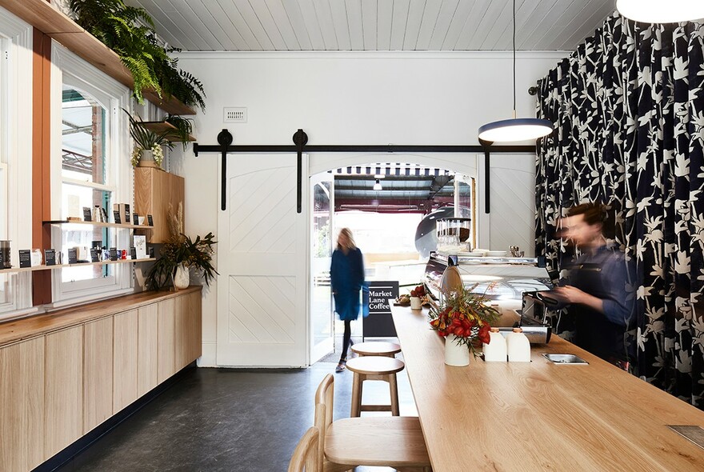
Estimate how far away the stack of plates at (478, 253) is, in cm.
319.7
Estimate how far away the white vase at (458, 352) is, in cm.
214.6
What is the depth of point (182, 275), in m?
4.707
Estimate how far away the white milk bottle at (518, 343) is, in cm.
221.5
